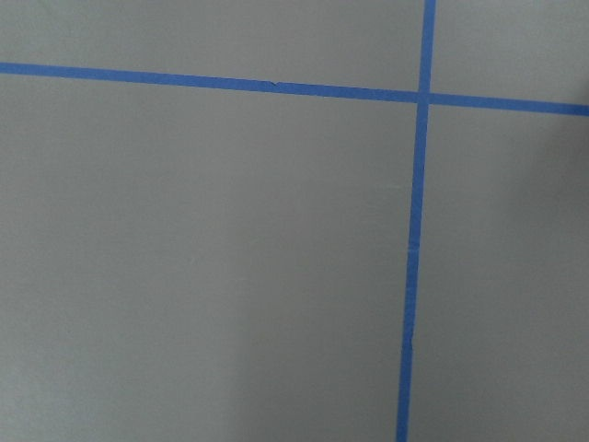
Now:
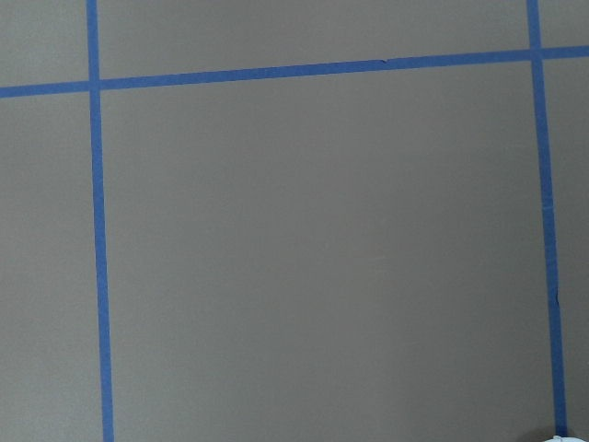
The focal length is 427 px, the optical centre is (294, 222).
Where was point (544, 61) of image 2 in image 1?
[430, 105]
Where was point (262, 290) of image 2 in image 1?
[122, 296]
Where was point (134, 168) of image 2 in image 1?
[10, 156]
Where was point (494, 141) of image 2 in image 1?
[371, 178]
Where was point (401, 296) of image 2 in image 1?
[259, 319]
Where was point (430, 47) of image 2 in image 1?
[321, 76]
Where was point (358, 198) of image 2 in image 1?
[230, 216]
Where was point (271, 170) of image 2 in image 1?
[147, 177]
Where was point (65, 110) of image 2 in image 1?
out of view
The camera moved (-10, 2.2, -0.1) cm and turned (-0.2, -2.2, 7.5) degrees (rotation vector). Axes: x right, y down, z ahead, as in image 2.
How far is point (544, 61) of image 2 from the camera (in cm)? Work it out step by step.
Match in image 1: (430, 105)
Lens distortion: small
Corrected for the turn = (430, 105) rotated by (0.2, 2.2, -7.5) degrees = (432, 84)
Parallax in x = 432 - 544 = -112 px
Pixels from centre = 432 - 294 = 138 px
Depth = (focal length · move right - pixels from centre · move ahead) / parallax = (427 · (-10) - 138 · (-0.1)) / (-112) = (-4270 - (-13.8)) / (-112) = -4256.2 / (-112) = 38.0 cm
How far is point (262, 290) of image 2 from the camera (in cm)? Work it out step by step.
Match in image 1: (122, 296)
Lens distortion: small
Corrected for the turn = (122, 296) rotated by (0.2, 2.2, -7.5) degrees = (152, 314)
Parallax in x = 152 - 262 = -110 px
Pixels from centre = 152 - 294 = -142 px
Depth = (focal length · move right - pixels from centre · move ahead) / parallax = (427 · (-10) - (-142) · (-0.1)) / (-110) = (-4270 - 14.2) / (-110) = -4284.2 / (-110) = 38.9 cm
